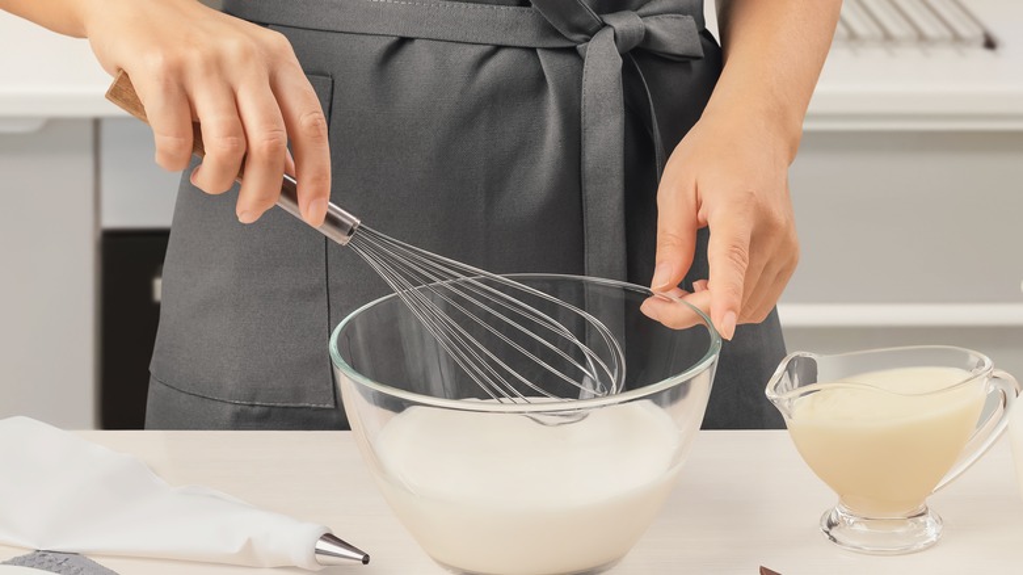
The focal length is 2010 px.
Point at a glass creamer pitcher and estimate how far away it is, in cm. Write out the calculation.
Location: (891, 433)
Edges: (812, 468), (1014, 378)
Size in pixels = √((1014 − 812)² + (468 − 378)²) = 221 px
Real size ≈ 11.5 cm
Depth = focal length × real size ÷ size in pixels = 2010 × 11.5 ÷ 221 = 104.6 cm
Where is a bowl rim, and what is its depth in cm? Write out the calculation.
Location: (542, 404)
Edges: (337, 368), (720, 352)
Size in pixels = √((720 − 337)² + (368 − 352)²) = 383 px
Real size ≈ 19.1 cm
Depth = focal length × real size ÷ size in pixels = 2010 × 19.1 ÷ 383 = 100.2 cm
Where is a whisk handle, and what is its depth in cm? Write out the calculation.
Location: (287, 197)
Edges: (112, 87), (350, 234)
Size in pixels = √((350 − 112)² + (234 − 87)²) = 280 px
Real size ≈ 14.5 cm
Depth = focal length × real size ÷ size in pixels = 2010 × 14.5 ÷ 280 = 104.1 cm
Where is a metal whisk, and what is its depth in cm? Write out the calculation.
Location: (468, 309)
Edges: (106, 96), (614, 391)
Size in pixels = √((614 − 106)² + (391 − 96)²) = 587 px
Real size ≈ 33.0 cm
Depth = focal length × real size ÷ size in pixels = 2010 × 33.0 ÷ 587 = 113.0 cm
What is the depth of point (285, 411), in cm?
130.4
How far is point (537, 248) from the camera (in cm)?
130.5
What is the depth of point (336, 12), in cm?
127.2
